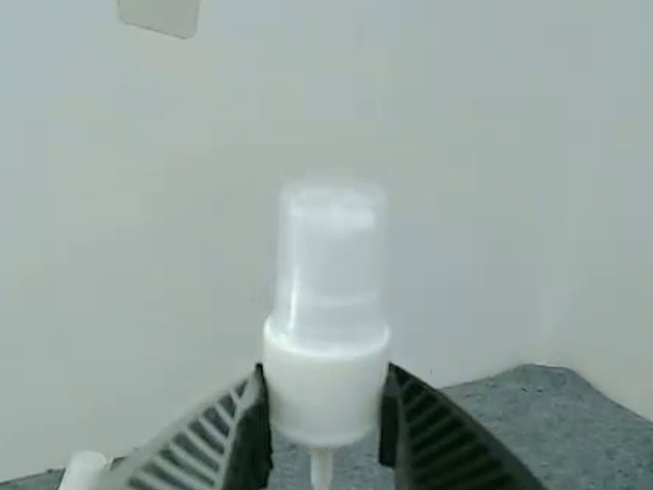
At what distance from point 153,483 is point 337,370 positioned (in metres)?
0.039

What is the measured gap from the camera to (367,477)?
0.566m

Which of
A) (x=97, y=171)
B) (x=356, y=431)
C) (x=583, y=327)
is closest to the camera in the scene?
(x=356, y=431)

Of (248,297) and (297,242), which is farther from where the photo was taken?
(248,297)

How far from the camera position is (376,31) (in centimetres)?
58.3

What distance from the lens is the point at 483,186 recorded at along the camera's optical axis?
713 millimetres

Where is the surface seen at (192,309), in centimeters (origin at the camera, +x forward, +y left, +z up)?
(55.9, 11.2, -5.4)

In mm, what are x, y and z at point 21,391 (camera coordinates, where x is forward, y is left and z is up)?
(499, 224, -108)

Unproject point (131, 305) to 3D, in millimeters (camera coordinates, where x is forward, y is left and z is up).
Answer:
(528, 152, -47)

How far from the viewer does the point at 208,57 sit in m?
0.508

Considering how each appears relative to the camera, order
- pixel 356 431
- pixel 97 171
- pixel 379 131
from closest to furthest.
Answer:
pixel 356 431, pixel 97 171, pixel 379 131

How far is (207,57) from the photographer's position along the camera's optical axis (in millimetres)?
508

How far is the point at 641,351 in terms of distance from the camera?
74.6 cm

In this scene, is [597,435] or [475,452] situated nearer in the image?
[475,452]

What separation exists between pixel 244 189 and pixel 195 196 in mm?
43

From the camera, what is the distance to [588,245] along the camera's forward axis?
0.794 m

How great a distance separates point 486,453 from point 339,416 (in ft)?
0.104

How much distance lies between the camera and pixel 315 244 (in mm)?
116

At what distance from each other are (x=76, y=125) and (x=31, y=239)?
8.5 centimetres

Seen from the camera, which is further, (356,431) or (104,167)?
(104,167)

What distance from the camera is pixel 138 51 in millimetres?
480

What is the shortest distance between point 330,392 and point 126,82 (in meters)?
0.411

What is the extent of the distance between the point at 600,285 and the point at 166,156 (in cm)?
53.6
